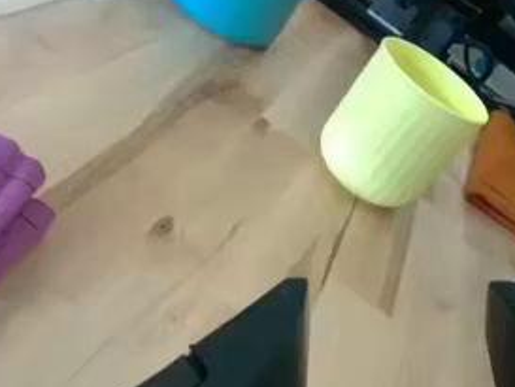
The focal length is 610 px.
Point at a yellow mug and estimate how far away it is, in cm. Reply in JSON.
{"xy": [408, 116], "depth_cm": 38.6}
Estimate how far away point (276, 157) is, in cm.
40.5
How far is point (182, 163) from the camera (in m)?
0.350
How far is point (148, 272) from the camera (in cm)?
28.4
